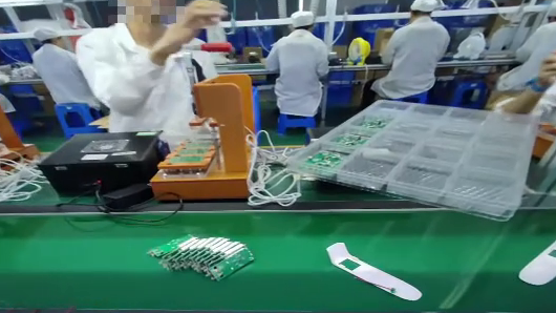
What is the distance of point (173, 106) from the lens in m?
1.223

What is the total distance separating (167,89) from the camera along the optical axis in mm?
1165

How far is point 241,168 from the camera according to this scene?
0.675 metres

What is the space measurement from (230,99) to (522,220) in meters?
0.664

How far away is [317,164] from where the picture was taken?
0.634 metres

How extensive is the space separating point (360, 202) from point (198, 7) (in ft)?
1.956

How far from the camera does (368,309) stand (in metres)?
0.368

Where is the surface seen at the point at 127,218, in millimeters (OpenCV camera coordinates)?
(-308, 164, 634)

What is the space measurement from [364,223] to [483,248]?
0.817ft

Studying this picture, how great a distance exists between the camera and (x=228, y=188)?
671 millimetres

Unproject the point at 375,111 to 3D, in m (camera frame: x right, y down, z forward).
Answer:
(0.250, -0.138, 0.935)

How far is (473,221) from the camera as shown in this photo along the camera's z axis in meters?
0.768

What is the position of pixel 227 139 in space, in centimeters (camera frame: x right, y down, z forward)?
(-9.8, -3.9, 67.6)

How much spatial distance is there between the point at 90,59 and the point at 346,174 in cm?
84.7

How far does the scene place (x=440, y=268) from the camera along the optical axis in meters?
0.536

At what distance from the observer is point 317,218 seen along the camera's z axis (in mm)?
801
